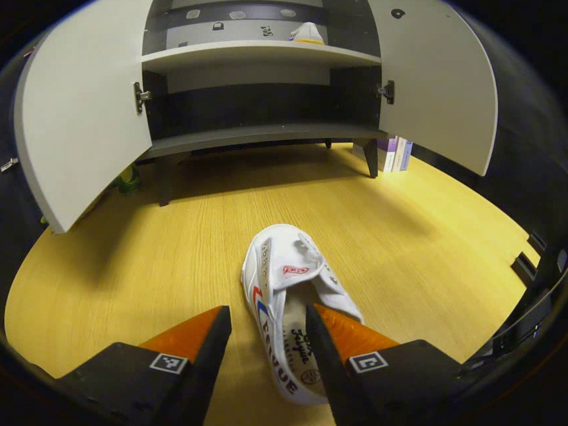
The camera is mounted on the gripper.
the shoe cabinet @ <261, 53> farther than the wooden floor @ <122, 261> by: 5.0 centimeters
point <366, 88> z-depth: 38.3 centimeters
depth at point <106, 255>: 25.3 centimeters
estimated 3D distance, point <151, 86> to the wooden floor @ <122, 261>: 38.9 centimeters
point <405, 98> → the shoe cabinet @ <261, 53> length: 29.2 centimeters
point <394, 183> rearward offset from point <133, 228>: 13.9 centimeters
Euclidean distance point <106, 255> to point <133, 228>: 8.0 centimeters
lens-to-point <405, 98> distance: 28.5 centimeters
